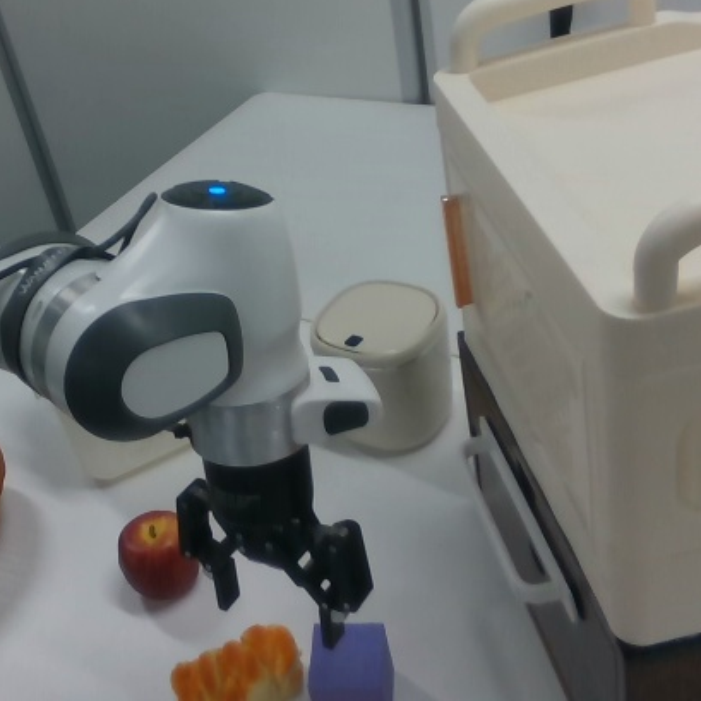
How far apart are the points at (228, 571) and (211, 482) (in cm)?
12.3
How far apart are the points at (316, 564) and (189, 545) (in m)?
0.10
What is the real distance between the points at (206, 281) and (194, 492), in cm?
22.6
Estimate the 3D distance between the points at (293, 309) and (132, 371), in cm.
12.4
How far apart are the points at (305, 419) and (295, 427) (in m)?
0.009
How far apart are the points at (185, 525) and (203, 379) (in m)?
0.21
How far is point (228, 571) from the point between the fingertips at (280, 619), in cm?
5.2
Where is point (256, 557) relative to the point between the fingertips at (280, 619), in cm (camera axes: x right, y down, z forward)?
-1.9, -5.5, -3.3
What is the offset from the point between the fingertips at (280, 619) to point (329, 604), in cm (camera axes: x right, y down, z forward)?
3.2, -2.9, -5.7
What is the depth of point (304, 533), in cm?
71.7
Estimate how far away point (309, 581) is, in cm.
72.6
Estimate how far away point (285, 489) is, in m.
0.70
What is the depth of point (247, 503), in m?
0.70
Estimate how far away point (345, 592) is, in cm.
71.5
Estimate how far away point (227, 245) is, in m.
0.61
